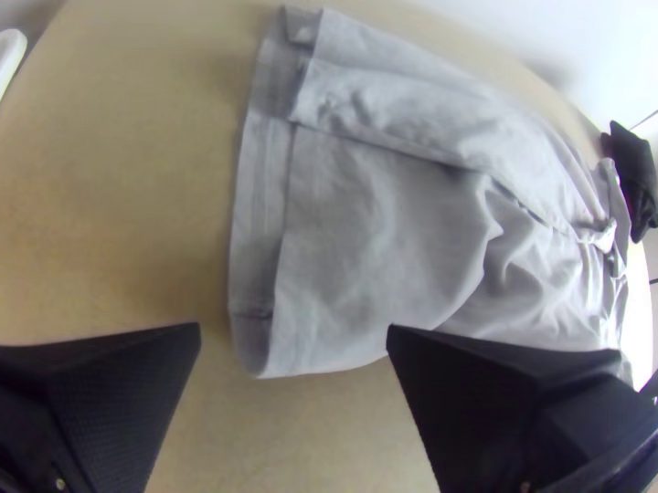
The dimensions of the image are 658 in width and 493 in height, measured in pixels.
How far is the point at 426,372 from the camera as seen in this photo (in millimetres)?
82

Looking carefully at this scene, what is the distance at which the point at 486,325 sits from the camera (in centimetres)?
21.8

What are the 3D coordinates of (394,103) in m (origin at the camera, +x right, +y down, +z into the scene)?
(0.049, -0.102, 0.207)

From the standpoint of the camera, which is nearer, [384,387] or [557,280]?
[384,387]

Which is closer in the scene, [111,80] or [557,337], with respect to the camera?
[111,80]

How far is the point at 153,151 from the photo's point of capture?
166 mm

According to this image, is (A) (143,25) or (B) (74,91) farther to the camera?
(A) (143,25)

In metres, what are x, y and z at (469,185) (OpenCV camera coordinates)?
(0.105, -0.045, 0.216)

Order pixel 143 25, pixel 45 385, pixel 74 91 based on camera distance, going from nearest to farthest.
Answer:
pixel 45 385
pixel 74 91
pixel 143 25

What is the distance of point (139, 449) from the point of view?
5.7 cm

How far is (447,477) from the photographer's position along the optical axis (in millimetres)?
65

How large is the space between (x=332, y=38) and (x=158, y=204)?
0.616 ft

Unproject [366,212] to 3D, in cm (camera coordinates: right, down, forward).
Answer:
(2.2, -2.0, 18.8)

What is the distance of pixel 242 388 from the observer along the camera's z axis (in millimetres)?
150

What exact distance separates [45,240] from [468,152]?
0.959 ft

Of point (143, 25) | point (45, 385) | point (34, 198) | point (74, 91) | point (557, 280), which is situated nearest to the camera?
point (45, 385)

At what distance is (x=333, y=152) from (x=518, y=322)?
200 millimetres

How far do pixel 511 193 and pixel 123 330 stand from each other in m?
0.298

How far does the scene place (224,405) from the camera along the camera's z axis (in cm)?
14.4

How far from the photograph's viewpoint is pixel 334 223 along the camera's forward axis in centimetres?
18.3

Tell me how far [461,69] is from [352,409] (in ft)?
1.242

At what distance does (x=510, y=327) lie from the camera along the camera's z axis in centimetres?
22.7

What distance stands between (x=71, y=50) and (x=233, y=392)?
0.965 ft
